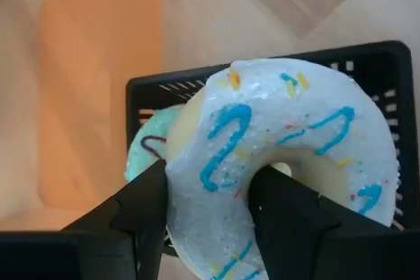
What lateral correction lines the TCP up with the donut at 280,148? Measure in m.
right by 0.02 meters
